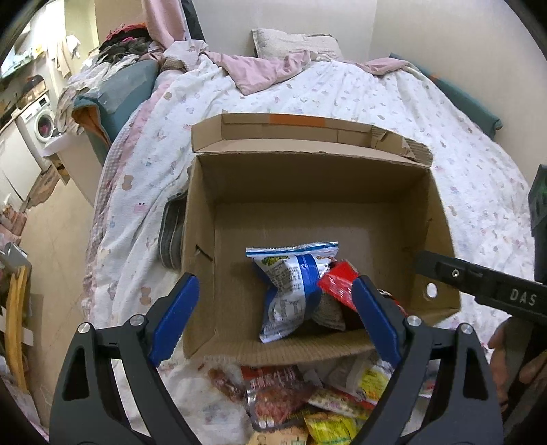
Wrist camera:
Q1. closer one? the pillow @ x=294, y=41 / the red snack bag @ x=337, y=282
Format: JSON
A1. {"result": "red snack bag"}

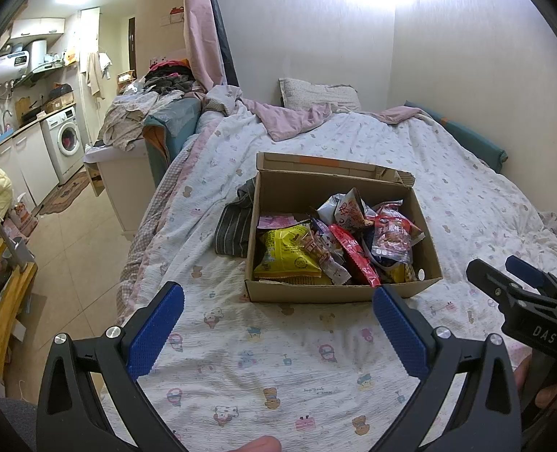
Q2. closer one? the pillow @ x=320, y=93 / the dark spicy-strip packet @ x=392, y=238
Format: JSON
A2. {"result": "dark spicy-strip packet"}

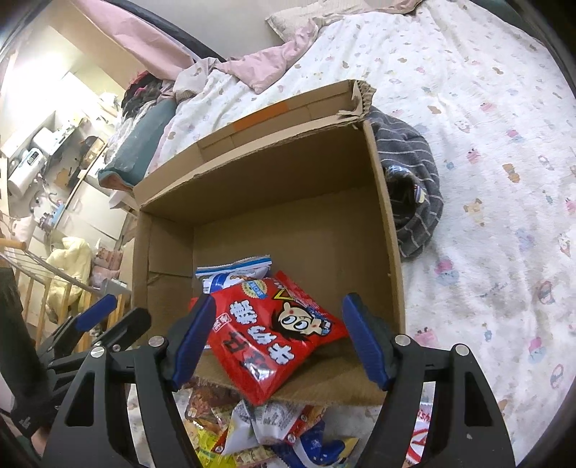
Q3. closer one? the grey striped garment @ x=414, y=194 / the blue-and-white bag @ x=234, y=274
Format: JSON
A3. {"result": "grey striped garment"}

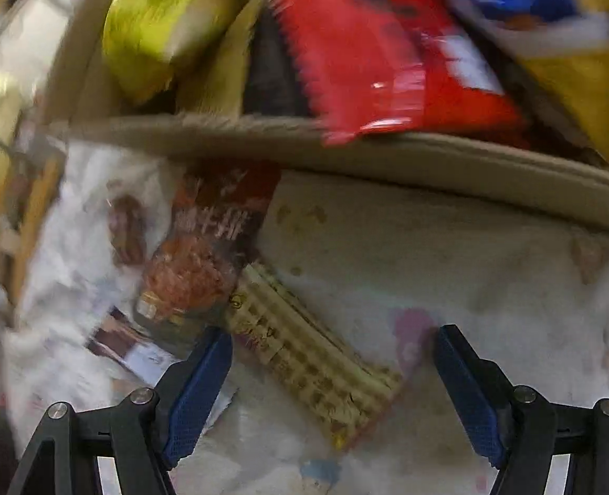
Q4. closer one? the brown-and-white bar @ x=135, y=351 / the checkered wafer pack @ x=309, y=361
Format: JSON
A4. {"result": "checkered wafer pack"}

